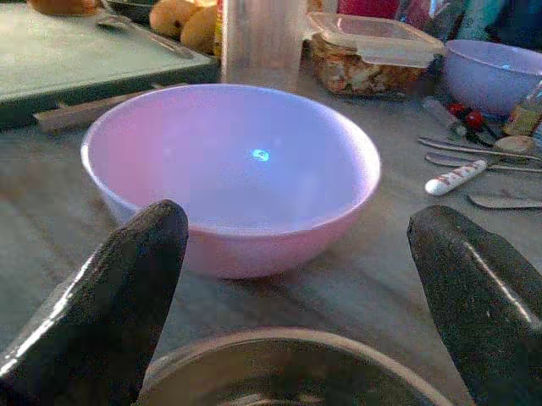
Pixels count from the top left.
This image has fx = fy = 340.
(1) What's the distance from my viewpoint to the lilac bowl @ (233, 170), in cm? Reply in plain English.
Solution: 22.1 cm.
